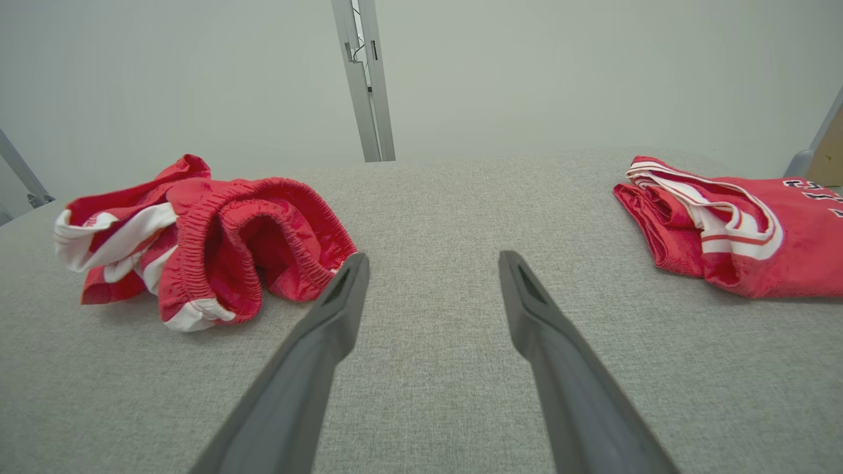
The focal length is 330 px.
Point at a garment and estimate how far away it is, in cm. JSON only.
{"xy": [203, 237], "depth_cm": 19.1}
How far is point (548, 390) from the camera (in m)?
0.070
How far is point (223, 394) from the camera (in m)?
0.190
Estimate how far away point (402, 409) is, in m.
0.177
